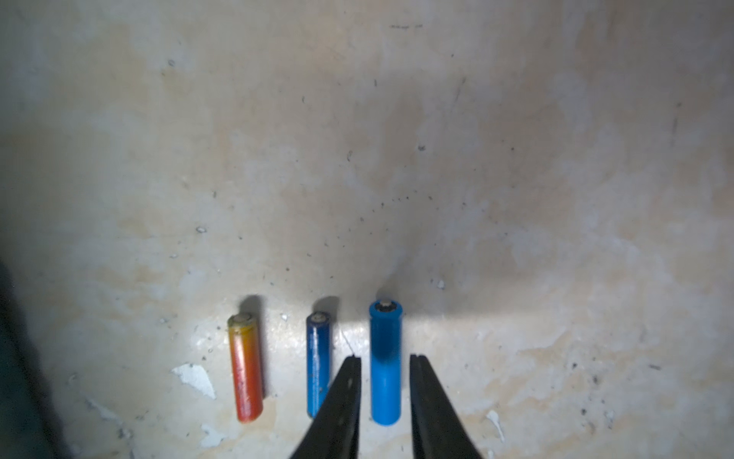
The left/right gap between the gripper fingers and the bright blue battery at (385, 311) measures 0.4 centimetres to the right.
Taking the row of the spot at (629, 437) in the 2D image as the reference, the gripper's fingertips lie above it.
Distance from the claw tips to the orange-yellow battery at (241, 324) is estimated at 5.5 centimetres.
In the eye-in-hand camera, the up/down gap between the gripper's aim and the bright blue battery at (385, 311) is 1.2 centimetres up.
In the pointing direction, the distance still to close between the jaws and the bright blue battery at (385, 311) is 1.6 centimetres.
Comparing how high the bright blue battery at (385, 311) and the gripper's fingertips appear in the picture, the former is higher.
